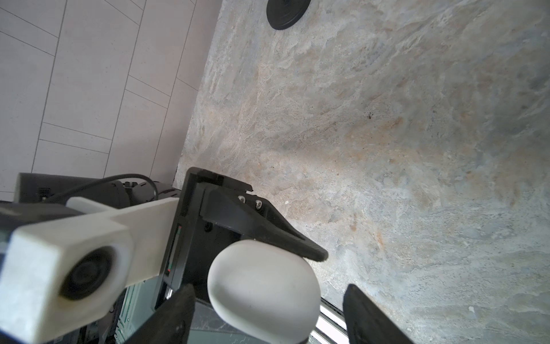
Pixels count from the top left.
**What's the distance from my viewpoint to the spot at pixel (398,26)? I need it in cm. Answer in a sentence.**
From the lens, the spot at pixel (398,26) is about 33.6 cm away.

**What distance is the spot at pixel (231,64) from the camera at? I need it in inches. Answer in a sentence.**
The spot at pixel (231,64) appears at a camera distance of 21.8 in.

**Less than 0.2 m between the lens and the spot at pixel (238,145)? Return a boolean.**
False

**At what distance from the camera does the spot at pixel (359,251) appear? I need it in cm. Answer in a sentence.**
The spot at pixel (359,251) is at a depth of 33.5 cm.

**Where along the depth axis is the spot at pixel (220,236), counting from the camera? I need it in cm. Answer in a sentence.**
In this image, the depth of the spot at pixel (220,236) is roughly 13.9 cm.

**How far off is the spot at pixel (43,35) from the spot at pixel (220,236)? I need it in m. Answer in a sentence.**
The straight-line distance between the spot at pixel (220,236) and the spot at pixel (43,35) is 0.605 m.

